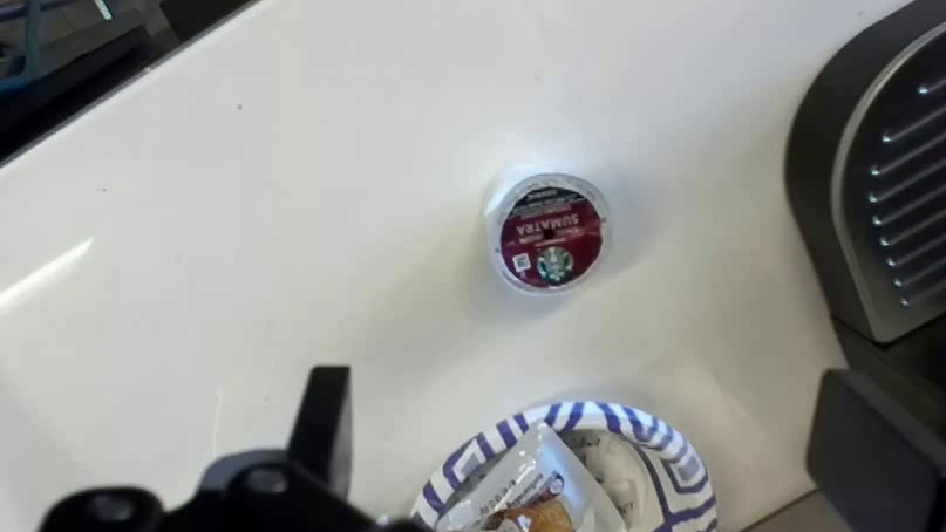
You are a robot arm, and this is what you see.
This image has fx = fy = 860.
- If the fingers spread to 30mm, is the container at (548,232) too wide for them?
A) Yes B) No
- A
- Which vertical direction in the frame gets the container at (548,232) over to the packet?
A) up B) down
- B
